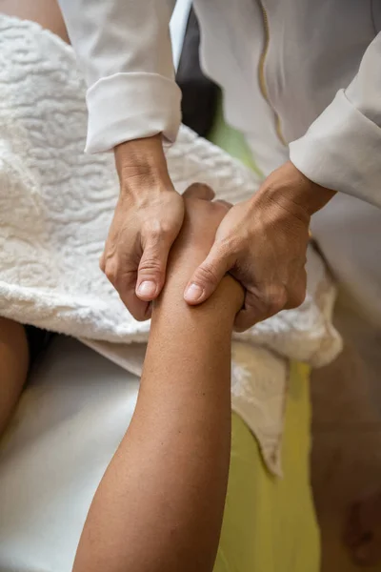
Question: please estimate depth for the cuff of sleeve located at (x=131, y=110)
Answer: The camera is 94.7 cm from the cuff of sleeve located at (x=131, y=110).

